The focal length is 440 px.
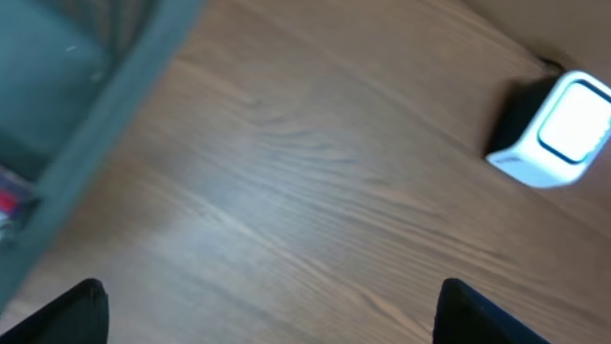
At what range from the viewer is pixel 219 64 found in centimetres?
46.5

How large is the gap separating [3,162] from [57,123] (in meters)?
0.057

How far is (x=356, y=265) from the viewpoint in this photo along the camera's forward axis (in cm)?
51.1

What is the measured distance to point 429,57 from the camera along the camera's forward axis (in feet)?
1.809

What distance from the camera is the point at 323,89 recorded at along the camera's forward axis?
0.504 meters

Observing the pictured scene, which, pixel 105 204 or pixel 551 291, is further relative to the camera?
pixel 551 291

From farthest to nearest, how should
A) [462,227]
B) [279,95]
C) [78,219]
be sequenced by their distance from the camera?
[462,227]
[279,95]
[78,219]

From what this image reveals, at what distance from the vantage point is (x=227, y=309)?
462 mm

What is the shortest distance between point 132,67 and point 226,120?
0.296m

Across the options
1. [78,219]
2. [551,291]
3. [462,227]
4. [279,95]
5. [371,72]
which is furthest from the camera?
[551,291]

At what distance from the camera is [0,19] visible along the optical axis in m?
0.366

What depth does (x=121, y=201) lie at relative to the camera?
429 millimetres

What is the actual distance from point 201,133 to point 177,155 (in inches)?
1.35

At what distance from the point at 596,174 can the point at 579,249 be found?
105 millimetres

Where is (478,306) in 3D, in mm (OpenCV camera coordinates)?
(30, 23, 81)

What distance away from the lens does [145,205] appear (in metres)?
0.437

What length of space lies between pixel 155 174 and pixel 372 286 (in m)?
0.272

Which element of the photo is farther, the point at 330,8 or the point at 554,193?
the point at 554,193

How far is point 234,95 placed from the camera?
1.540ft

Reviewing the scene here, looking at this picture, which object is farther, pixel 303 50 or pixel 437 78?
pixel 437 78

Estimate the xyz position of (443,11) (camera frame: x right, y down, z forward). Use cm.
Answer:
(17.2, -20.2, 56.0)

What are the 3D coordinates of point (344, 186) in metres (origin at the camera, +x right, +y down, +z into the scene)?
(0.042, 0.016, 0.509)

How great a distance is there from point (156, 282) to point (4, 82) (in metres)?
0.237
